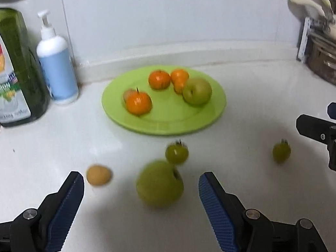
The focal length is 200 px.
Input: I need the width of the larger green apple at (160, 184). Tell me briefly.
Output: 4.3 cm or so.
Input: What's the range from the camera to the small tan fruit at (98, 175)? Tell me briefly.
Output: Depth: 22.0 cm.
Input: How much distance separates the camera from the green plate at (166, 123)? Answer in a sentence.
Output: The green plate at (166, 123) sits about 29.7 cm away.
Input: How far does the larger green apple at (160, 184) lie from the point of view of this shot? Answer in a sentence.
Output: It's 18.2 cm away.
